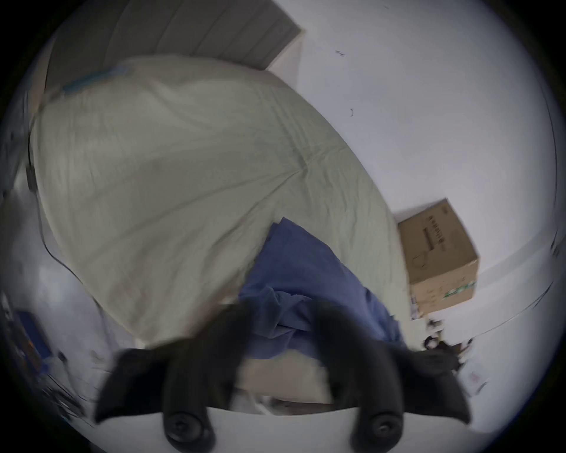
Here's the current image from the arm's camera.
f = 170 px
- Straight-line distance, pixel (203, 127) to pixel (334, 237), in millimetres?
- About 303 millimetres.
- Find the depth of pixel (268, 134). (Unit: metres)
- Roughly 0.321 metres.
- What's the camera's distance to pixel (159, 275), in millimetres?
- Depth: 106 millimetres.
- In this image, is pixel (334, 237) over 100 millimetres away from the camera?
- yep
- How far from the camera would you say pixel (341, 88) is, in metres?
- I'd estimate 0.743 metres.
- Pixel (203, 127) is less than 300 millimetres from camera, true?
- yep
